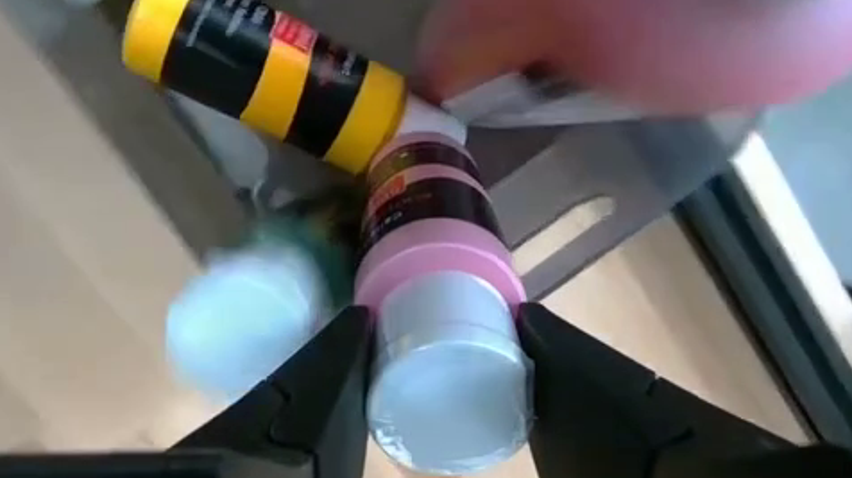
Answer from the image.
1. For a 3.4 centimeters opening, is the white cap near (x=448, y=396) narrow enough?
yes
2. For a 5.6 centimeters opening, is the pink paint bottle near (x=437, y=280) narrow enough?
yes
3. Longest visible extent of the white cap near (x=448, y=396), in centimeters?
3.2 centimeters
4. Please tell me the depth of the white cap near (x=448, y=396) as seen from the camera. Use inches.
3.4 inches
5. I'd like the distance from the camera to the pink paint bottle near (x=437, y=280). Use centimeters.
9.9 centimeters
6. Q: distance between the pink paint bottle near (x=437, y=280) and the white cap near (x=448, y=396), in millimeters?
20 millimeters
